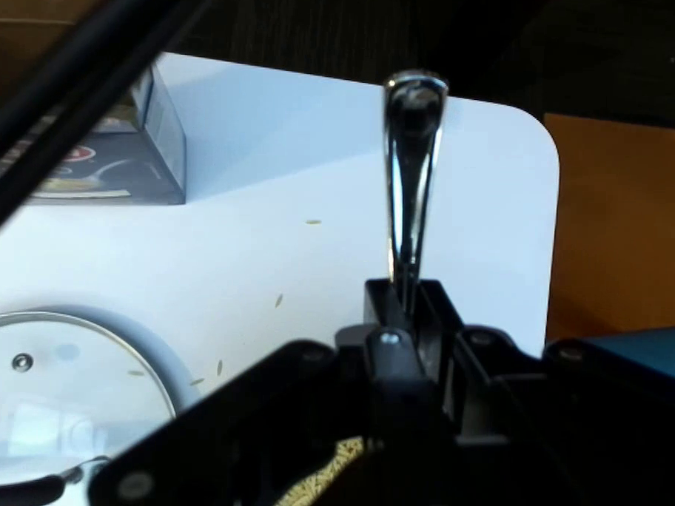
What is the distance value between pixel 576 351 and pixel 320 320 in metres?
0.214

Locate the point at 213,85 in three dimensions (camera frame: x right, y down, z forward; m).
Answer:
(-0.078, -0.105, 0.335)

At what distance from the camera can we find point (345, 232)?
0.336m

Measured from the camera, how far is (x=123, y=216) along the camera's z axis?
1.038ft

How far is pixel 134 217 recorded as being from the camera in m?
0.317

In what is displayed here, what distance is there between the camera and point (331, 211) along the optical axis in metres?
0.336

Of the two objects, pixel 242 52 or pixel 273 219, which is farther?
pixel 242 52

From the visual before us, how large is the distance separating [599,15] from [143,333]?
115.9 cm

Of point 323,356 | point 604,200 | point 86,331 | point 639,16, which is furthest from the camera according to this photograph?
point 639,16

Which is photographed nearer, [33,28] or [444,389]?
[444,389]

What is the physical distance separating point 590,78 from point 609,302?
441 mm

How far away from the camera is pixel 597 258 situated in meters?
1.043

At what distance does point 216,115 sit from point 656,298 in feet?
3.251

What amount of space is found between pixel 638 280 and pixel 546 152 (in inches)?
32.00

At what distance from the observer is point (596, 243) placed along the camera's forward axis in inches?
41.24

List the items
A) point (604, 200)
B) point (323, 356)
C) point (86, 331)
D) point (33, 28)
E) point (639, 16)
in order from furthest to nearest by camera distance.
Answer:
point (639, 16), point (604, 200), point (86, 331), point (33, 28), point (323, 356)

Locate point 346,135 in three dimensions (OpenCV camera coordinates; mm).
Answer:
(5, -74, 344)

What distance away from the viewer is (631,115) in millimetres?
1112

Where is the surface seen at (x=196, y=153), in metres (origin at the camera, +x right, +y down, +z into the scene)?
(-0.087, -0.061, 0.328)

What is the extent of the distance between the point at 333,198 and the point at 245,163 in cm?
5.8

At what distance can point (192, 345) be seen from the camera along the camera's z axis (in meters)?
0.313

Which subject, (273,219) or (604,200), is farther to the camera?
(604,200)

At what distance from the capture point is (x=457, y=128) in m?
0.356
